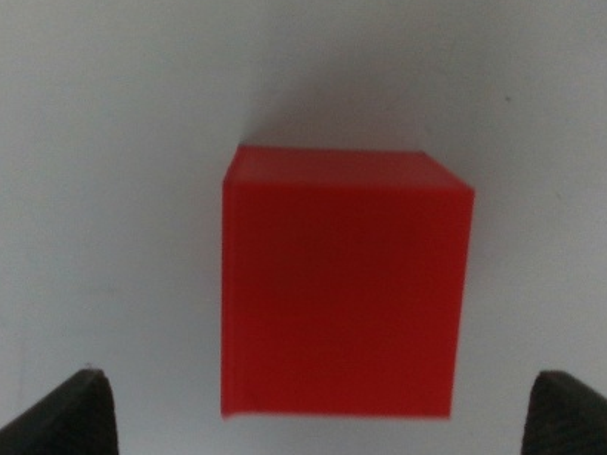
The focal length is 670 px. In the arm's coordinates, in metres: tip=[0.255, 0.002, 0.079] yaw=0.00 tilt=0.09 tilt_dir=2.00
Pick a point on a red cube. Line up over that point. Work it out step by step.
Red cube: pixel (344, 283)
Spot straight below the gripper: (319, 363)
Offset right in the picture ~ 0.005 m
Offset up in the picture ~ 0.018 m
Picture right, in the arm's axes = (cos(yaw), sin(yaw)) = (cos(0.00), sin(0.00)) = (1.000, 0.000)
Picture up, in the arm's axes = (-sin(yaw), cos(yaw)) = (0.000, 1.000)
Move = offset right * picture right + offset up * picture up = 0.005 * (1.000, 0.000) + 0.018 * (0.000, 1.000) = (0.005, 0.018) m
Target = tip + move = (0.255, 0.002) + (0.005, 0.018) = (0.260, 0.020) m
Distance to move = sqrt(0.005**2 + 0.018**2) = 0.019 m
Lined up before moving (within 0.02 m)? 0.019 < 0.02, so yes
